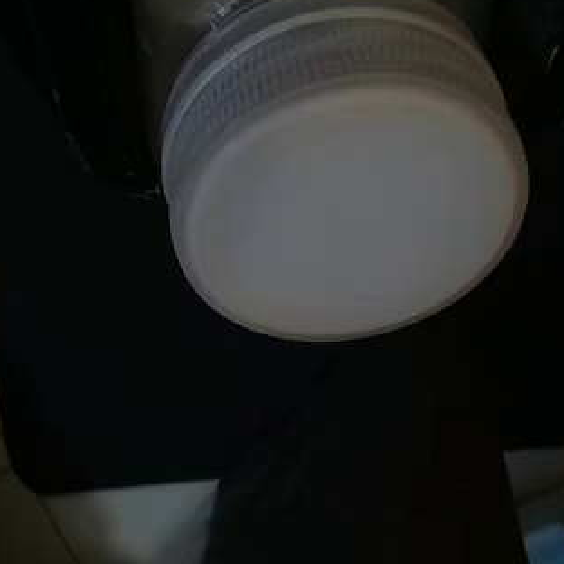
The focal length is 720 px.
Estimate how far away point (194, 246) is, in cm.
7.0
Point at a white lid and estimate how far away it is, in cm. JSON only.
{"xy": [344, 172], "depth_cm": 6.4}
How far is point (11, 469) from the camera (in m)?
0.764
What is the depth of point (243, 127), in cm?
6.2
